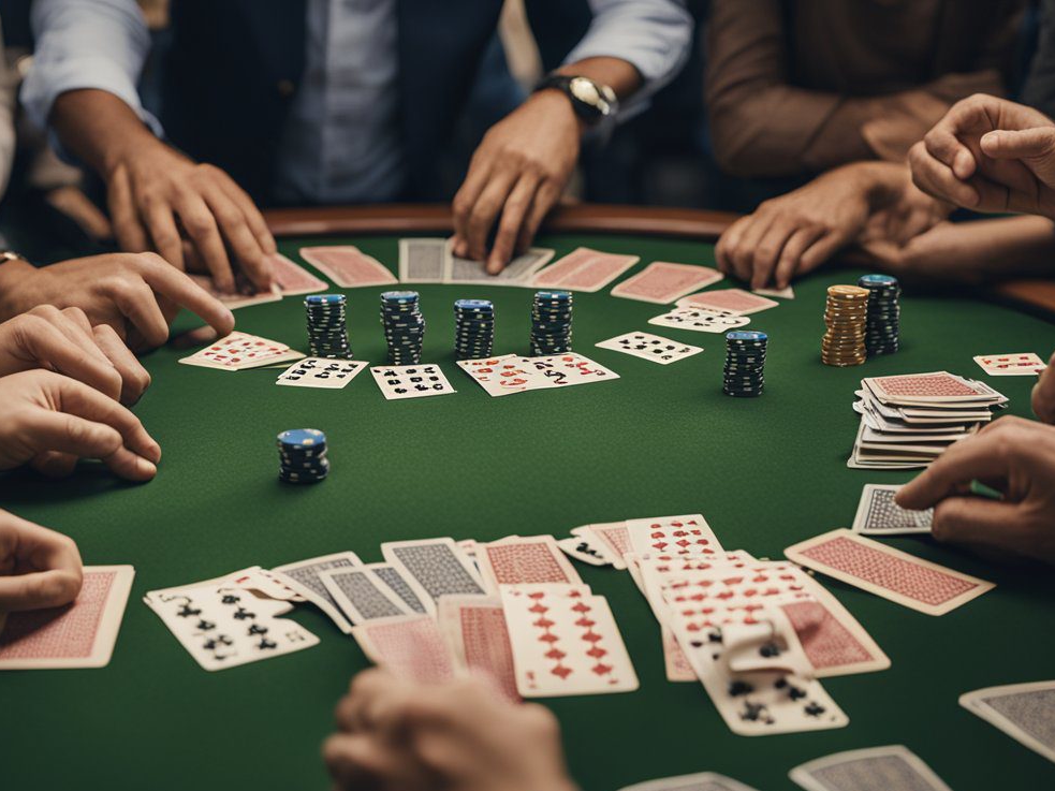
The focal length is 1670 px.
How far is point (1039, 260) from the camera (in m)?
1.075
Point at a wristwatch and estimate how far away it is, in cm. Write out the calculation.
Position in the image: (583, 96)
Edges: (545, 77), (615, 113)
Size in pixels = √((615 − 545)² + (113 − 77)²) = 79 px
True size ≈ 6.0 cm
Depth = focal length × true size ÷ size in pixels = 1670 × 6.0 ÷ 79 = 126.8 cm
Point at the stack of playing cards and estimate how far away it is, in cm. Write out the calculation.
Position in the image: (917, 418)
Edges: (856, 438), (1002, 394)
Size in pixels = √((1002 − 856)² + (438 − 394)²) = 152 px
True size ≈ 7.9 cm
Depth = focal length × true size ÷ size in pixels = 1670 × 7.9 ÷ 152 = 86.8 cm
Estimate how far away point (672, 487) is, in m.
0.817
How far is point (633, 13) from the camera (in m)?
1.369
